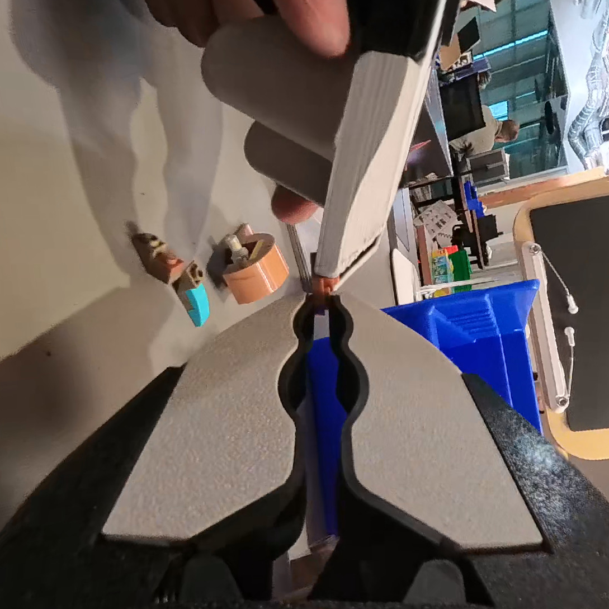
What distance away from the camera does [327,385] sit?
0.253 meters

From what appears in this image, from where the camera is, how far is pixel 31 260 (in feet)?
0.401

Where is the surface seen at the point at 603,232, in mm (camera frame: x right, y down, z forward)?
(380, -88, 556)

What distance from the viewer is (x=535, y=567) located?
0.191ft

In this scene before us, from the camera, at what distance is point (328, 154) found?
0.121 meters

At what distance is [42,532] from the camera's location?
0.064 meters

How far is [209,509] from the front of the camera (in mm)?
66

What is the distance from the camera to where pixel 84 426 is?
126 millimetres

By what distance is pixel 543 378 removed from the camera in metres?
0.543

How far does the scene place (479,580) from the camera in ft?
0.187
